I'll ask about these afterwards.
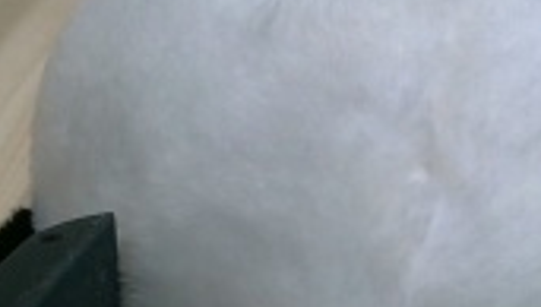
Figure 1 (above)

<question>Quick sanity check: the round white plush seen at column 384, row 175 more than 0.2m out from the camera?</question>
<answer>no</answer>
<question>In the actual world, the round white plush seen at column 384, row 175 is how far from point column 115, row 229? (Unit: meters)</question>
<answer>~0.04m</answer>
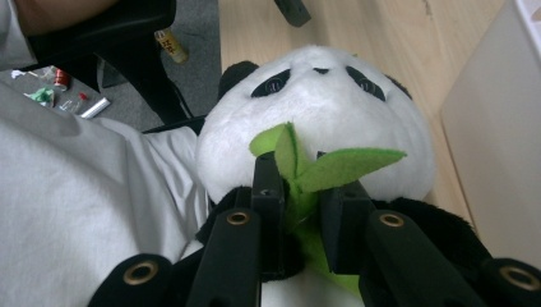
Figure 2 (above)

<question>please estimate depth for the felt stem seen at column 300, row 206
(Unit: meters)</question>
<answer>~0.09m</answer>
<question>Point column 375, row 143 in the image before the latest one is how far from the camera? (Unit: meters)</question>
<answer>~0.09m</answer>
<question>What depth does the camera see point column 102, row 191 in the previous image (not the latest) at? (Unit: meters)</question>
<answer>~0.09m</answer>
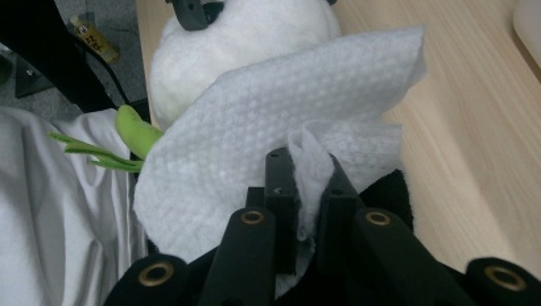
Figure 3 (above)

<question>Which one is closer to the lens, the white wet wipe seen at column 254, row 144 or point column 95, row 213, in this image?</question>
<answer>the white wet wipe seen at column 254, row 144</answer>
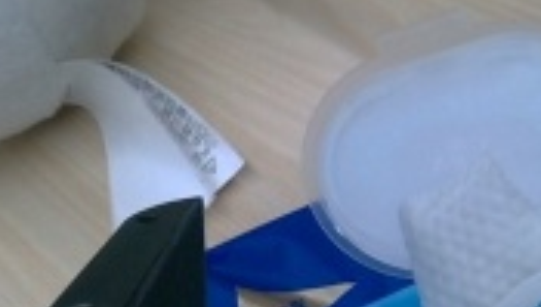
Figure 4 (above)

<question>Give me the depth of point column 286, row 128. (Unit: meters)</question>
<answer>~0.25m</answer>
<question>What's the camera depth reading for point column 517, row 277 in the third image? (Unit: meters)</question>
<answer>~0.05m</answer>
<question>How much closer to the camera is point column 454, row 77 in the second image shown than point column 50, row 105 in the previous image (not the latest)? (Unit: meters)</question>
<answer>0.82m</answer>
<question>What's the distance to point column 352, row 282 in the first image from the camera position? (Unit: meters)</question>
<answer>~0.09m</answer>
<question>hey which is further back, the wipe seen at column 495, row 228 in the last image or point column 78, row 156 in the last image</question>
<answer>point column 78, row 156 in the last image</answer>
